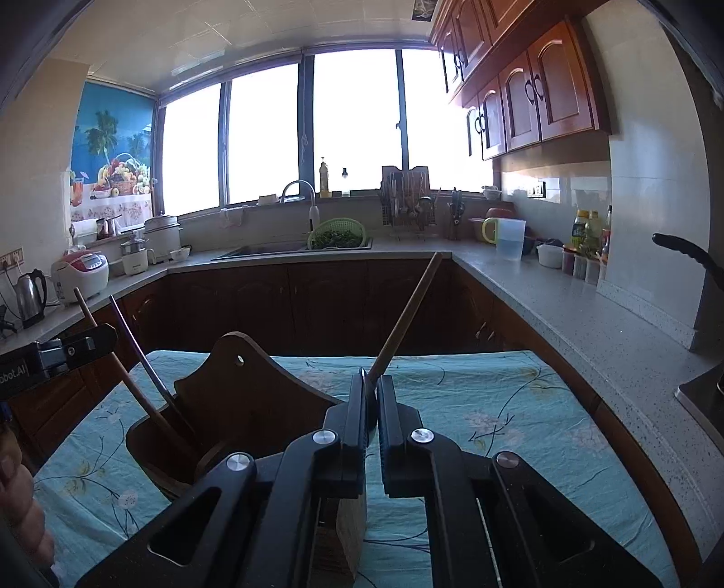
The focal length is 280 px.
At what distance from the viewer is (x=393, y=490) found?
0.06 meters

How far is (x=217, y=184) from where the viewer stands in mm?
1703

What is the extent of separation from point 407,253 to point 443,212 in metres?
0.49

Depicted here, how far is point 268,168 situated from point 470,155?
4.419 ft

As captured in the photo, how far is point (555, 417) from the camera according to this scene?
0.28 m

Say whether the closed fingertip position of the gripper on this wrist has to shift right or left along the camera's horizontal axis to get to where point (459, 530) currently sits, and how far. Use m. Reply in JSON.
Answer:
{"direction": "right", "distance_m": 0.017}

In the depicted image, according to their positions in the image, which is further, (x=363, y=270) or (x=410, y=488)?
(x=363, y=270)

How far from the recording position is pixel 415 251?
1136 millimetres

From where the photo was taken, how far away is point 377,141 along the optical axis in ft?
5.24

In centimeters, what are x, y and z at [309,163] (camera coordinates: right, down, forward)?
(-39.1, -97.6, 165.3)

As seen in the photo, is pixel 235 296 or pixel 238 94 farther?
pixel 238 94

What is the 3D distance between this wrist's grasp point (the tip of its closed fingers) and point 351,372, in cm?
29.6

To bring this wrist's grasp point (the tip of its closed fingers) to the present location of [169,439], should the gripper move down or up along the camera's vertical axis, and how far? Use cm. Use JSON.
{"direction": "down", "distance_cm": 5.3}

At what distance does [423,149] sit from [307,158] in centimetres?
77.9

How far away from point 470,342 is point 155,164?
257.3 cm

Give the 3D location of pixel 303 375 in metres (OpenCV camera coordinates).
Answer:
(-0.100, 0.101, 0.416)

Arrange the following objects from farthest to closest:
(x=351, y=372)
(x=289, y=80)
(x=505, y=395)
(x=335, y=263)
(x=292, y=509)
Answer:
(x=289, y=80) → (x=335, y=263) → (x=351, y=372) → (x=505, y=395) → (x=292, y=509)

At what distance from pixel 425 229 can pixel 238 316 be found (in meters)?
1.08

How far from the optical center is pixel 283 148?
5.352ft

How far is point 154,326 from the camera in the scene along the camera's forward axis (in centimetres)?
108.9

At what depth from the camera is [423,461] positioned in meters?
0.07

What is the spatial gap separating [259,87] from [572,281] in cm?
224.9

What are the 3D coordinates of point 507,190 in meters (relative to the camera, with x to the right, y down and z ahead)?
(0.934, -0.802, 1.581)

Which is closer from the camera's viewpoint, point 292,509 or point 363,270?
point 292,509

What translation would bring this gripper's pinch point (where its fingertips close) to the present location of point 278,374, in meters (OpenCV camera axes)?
(-0.050, -0.001, 0.016)

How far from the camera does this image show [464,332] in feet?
3.18

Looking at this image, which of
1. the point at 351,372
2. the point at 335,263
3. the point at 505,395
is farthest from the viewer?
the point at 335,263
